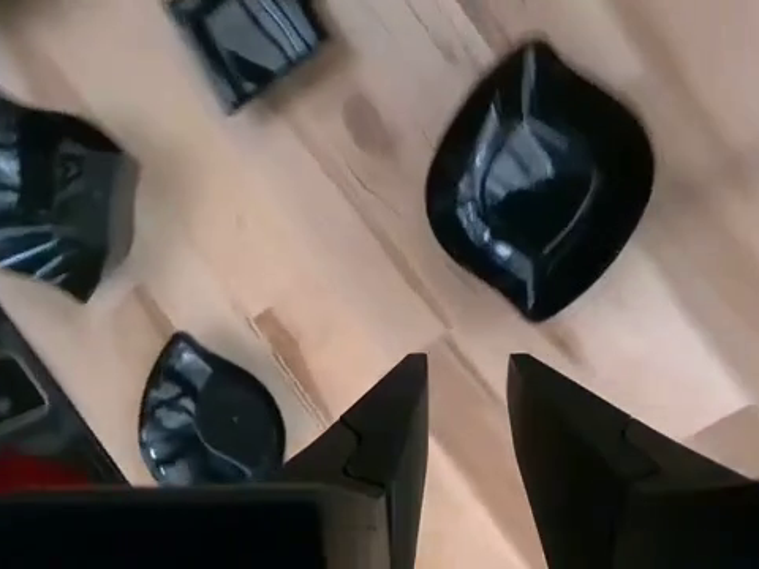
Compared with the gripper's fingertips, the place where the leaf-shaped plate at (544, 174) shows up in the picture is higher.
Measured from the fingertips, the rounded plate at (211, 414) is 196 millimeters away.
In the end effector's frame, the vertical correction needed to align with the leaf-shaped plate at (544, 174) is 25 millimeters up.
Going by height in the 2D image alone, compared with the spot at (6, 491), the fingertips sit higher.
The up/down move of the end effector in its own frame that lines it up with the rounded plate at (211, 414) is 96 millimeters down.
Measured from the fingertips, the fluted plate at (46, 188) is 259 millimeters away.
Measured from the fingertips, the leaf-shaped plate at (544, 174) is 120 millimeters away.
